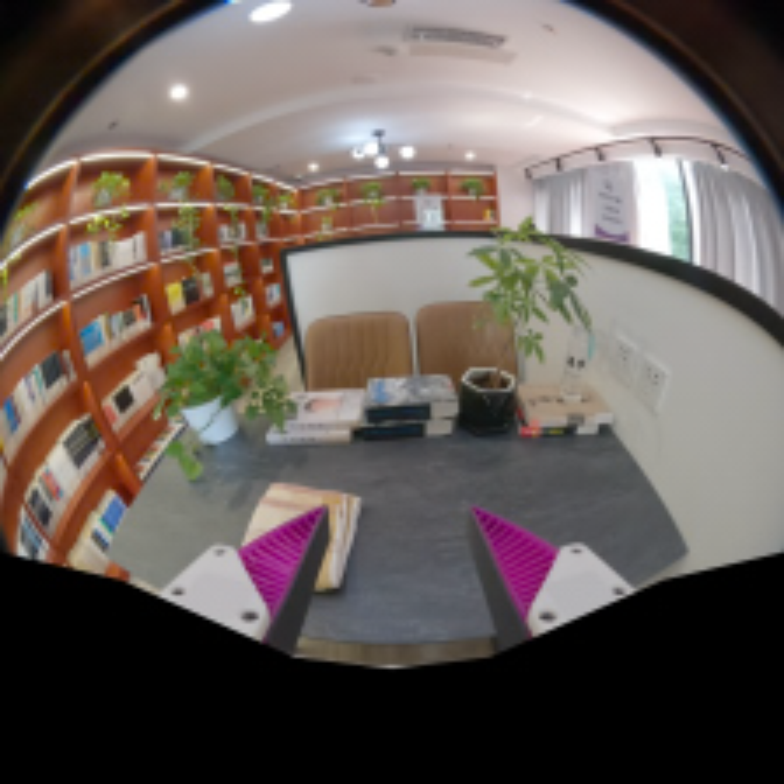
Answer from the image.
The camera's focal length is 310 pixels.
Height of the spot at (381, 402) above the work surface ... 8 centimetres
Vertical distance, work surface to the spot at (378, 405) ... 8 centimetres
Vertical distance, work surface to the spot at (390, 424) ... 4 centimetres
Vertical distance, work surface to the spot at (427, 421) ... 4 centimetres
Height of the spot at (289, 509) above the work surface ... 4 centimetres
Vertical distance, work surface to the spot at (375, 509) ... 0 centimetres
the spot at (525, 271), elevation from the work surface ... 35 centimetres
